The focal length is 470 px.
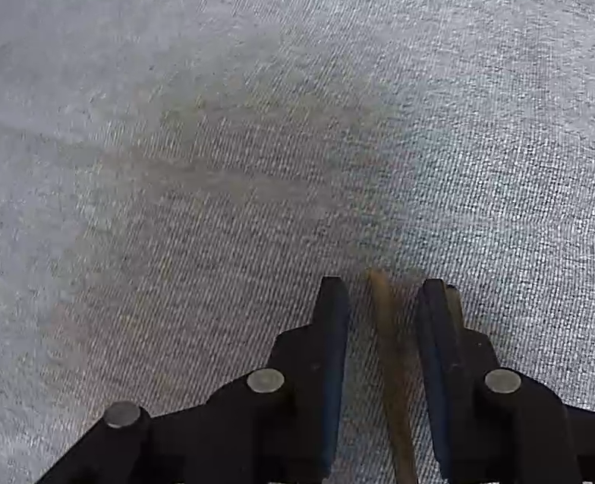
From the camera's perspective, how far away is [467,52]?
0.159 metres

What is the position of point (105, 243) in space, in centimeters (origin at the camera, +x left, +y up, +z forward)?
(6.6, -0.2, 15.1)

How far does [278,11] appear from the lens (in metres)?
0.175

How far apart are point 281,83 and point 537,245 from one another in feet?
0.345

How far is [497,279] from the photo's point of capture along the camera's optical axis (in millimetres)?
132

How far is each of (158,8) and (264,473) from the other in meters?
0.188

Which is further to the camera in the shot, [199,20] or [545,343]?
[199,20]

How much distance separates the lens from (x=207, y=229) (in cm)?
14.8

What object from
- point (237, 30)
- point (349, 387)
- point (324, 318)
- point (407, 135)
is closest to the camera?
point (324, 318)

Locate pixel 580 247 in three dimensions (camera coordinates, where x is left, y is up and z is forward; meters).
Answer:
(-0.090, -0.004, 0.131)

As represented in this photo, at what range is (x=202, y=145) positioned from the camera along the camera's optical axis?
15.8 cm

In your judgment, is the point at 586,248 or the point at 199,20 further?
the point at 199,20

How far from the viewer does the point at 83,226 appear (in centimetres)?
15.4

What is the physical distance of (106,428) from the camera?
0.250 ft

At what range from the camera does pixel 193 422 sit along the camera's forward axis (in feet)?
0.267

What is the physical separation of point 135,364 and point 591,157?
169mm

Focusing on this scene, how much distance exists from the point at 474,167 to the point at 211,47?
111 mm

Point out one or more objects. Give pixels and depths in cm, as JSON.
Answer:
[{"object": "grey cloth", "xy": [303, 79], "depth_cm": 16.2}, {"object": "brown chopstick", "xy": [391, 383], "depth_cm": 12.6}]
